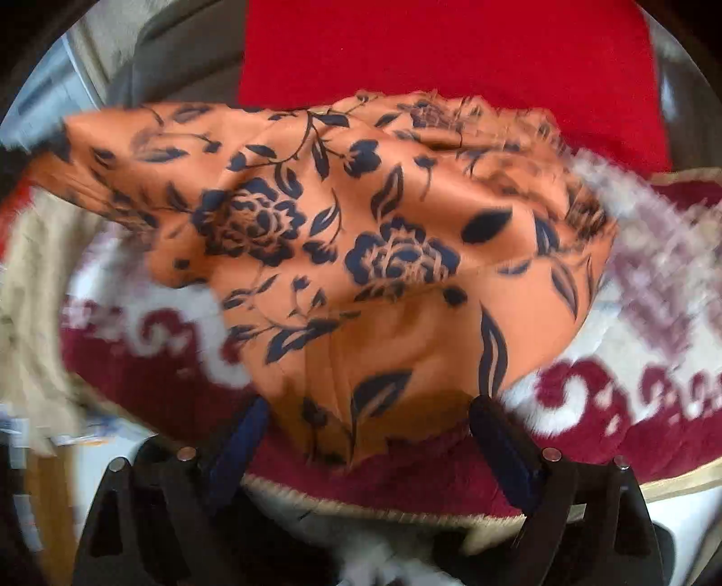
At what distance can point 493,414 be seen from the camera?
0.09 meters

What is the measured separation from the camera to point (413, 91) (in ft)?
0.98

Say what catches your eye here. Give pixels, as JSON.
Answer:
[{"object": "orange garment", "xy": [361, 234]}]

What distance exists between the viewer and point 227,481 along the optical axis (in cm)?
6.4

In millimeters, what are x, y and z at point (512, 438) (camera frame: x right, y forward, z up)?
(47, 74, -38)

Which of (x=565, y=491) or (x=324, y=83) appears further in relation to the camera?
(x=324, y=83)

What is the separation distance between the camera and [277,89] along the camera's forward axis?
31.2cm

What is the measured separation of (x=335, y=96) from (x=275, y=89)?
9.9 centimetres

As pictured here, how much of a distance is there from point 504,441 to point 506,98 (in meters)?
0.43

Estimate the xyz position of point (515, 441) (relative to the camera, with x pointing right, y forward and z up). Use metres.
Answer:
(0.047, 0.073, -0.039)

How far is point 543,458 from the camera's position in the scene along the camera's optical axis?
63mm

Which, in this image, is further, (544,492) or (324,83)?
(324,83)

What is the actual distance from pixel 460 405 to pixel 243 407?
3.25 inches

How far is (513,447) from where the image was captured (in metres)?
0.07

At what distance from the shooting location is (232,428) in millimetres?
77

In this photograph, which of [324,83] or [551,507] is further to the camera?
[324,83]

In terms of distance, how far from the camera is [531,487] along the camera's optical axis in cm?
5.6
